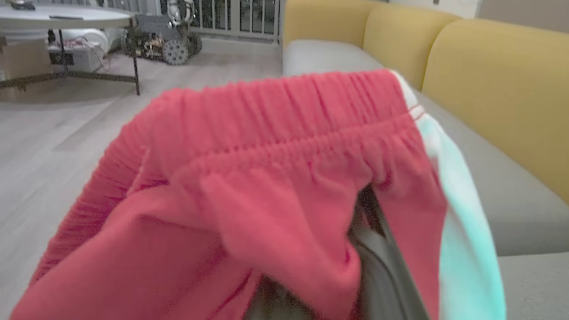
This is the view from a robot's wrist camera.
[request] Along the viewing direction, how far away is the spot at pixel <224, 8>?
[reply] 373.5 centimeters.
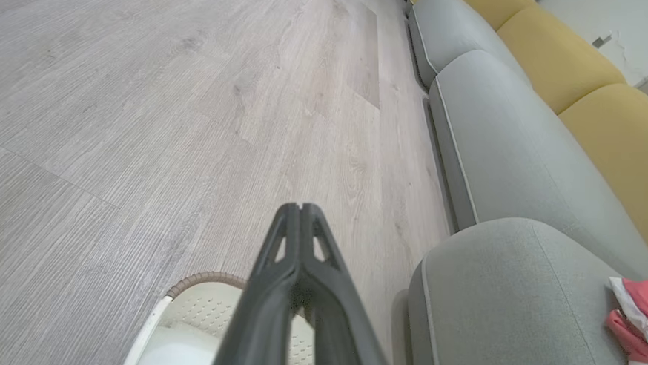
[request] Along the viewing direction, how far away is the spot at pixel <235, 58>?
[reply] 98.9 centimeters.
